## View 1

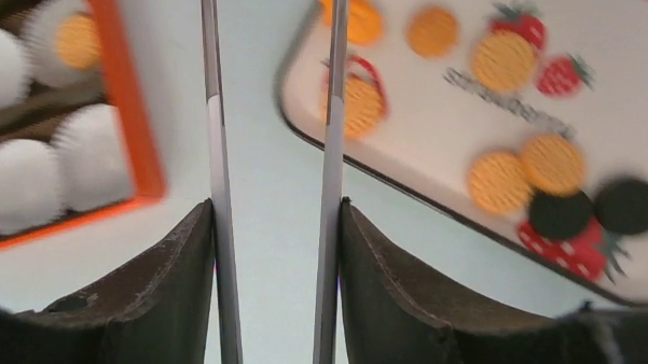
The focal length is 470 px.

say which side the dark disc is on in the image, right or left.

right

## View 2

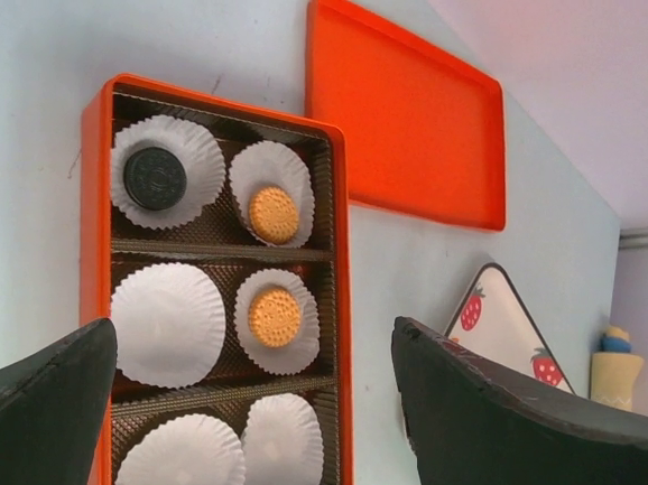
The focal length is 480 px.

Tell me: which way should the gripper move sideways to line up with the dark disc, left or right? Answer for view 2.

left

